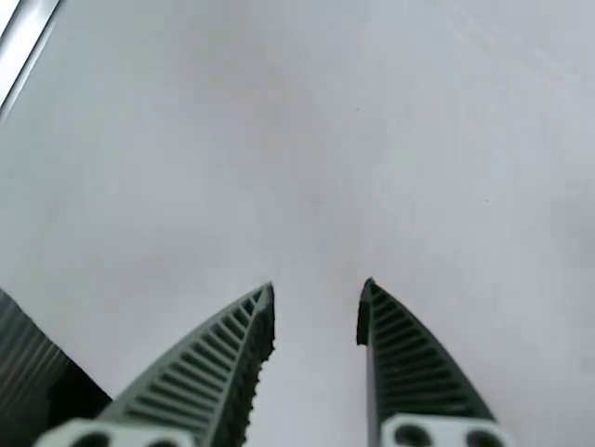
From where the camera is, is the spot at (22,171) the more distant one compared to the table seen at (372,140)? Reply YES or NO.
YES.
Quick one: depth of the spot at (557,116)?
~0.20 metres.
For this image, determine the depth of the spot at (308,188).
~0.23 metres.
how far between the spot at (415,308) and the table seen at (372,140)
~0.09 metres.
Any idea how far the spot at (22,171) is from the spot at (490,285)?
~0.29 metres.
0.09 metres — is the spot at (415,308) closer than that to the camera? Reply YES or NO.
NO.
Depth reading at the spot at (187,277)?
~0.25 metres.
